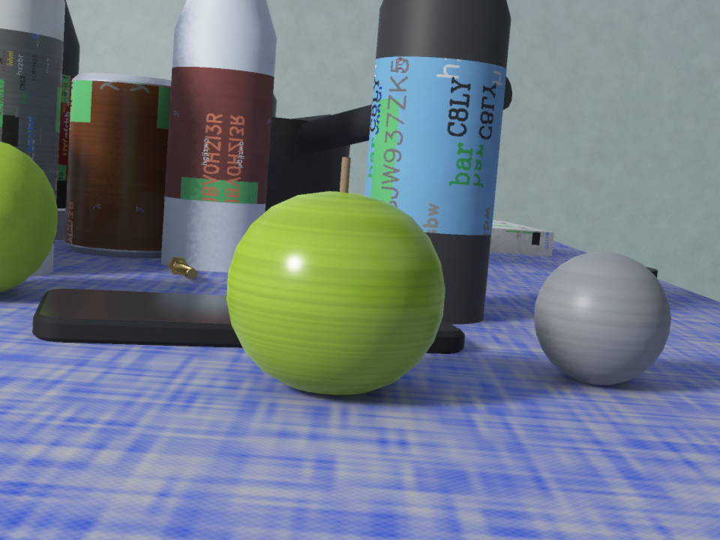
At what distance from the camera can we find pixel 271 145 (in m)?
0.660

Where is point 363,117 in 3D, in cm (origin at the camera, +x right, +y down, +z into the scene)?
(0.2, -9.7, 61.9)

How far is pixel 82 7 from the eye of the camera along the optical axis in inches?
148.14

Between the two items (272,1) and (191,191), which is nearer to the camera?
(191,191)

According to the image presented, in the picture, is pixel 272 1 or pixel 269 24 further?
pixel 272 1

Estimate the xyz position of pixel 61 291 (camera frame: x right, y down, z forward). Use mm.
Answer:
(-118, 8, 385)

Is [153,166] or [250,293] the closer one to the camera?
[250,293]

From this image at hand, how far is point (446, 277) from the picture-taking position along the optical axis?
43.0 cm

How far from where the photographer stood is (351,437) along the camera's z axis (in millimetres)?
239

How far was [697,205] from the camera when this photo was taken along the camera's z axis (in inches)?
158.96

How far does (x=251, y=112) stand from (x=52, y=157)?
12.1 cm

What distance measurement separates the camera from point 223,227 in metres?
0.561

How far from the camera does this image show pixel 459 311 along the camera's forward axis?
1.426 ft

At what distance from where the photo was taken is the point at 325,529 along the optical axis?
178 millimetres

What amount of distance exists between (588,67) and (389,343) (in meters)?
3.882

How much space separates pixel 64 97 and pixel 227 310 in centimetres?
39.2

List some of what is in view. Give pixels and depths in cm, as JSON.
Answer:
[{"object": "bolt", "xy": [181, 268], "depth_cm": 51.5}, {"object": "can", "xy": [117, 165], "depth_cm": 58.7}]

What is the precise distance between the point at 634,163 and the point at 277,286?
3.937 meters
